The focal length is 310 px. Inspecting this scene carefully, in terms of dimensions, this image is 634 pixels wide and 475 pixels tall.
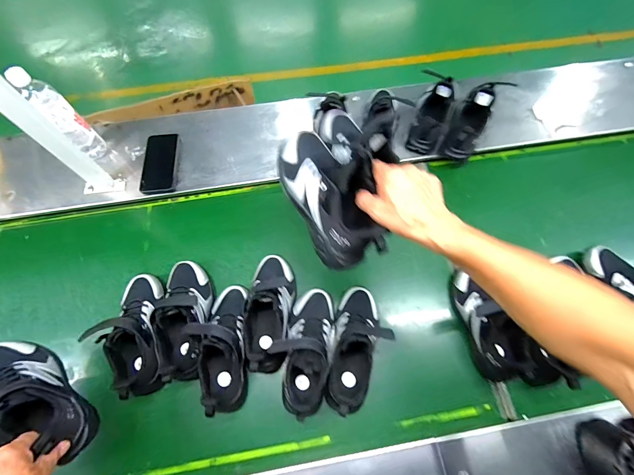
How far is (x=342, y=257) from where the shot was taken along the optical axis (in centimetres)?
42.0

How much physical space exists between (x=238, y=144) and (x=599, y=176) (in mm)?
941

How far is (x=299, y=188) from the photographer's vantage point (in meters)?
0.43

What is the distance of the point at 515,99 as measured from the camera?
2.731 ft

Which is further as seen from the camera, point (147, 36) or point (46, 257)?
point (147, 36)

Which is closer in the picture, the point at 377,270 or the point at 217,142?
the point at 377,270

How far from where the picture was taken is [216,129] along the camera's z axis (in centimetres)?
78.7

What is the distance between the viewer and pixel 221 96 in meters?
1.16

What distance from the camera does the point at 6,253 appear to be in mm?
701

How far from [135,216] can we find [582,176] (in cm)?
112.5

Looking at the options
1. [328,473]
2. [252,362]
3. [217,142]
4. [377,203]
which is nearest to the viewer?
[377,203]

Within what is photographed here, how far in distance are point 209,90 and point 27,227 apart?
73.1cm

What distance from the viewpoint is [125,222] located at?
28.02 inches

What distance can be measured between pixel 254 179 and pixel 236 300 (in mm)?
307

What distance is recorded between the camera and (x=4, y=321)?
630 millimetres

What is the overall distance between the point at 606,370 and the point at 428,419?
1.200 ft

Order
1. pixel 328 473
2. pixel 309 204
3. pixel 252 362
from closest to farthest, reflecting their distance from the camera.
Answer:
pixel 309 204 < pixel 252 362 < pixel 328 473

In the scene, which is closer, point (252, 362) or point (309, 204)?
point (309, 204)

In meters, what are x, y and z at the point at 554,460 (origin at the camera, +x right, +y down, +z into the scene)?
(0.417, 0.391, 0.538)

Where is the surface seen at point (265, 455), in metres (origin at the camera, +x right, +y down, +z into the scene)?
(-0.093, 0.389, 0.548)

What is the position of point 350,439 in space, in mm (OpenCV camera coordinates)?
(64, 384, 583)

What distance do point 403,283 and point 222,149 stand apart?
545mm

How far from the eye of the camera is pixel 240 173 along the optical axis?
2.474 ft
